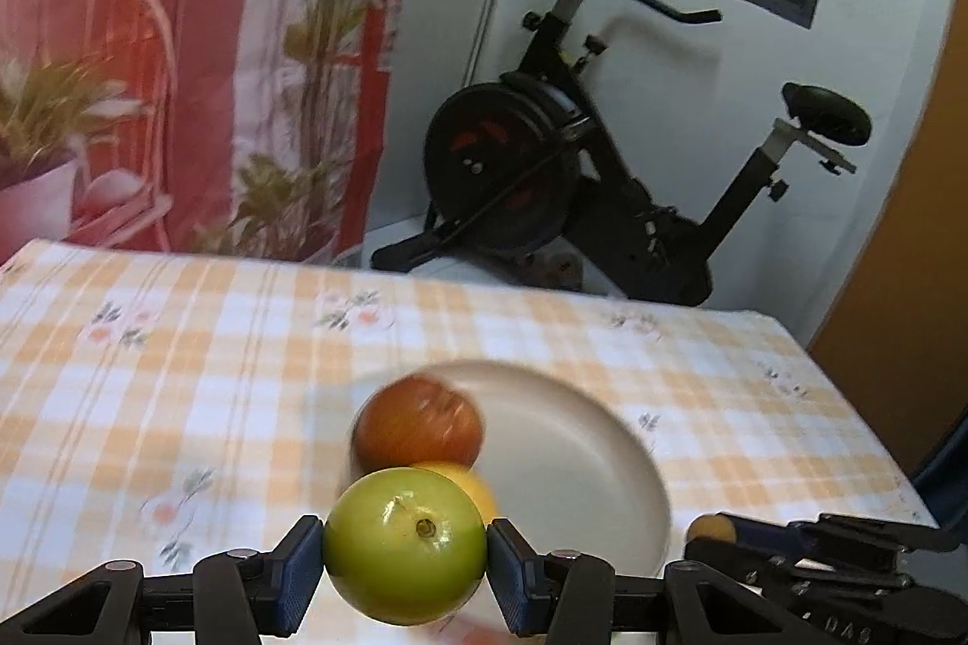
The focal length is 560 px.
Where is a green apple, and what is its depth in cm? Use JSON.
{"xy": [404, 545], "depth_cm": 13.3}
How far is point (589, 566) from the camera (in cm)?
10.0
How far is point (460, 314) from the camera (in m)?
0.47
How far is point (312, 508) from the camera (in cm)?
30.0
